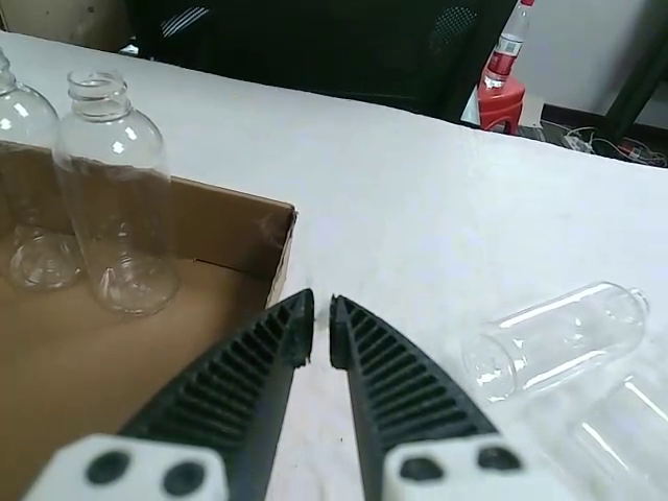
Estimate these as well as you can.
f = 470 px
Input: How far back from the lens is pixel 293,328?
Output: 12.5 cm
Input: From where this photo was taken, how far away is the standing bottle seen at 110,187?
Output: 19.0 cm
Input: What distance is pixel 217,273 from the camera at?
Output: 26.8 cm
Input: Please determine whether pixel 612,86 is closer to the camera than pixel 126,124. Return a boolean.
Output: false
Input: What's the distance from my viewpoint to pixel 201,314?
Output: 24.7 cm
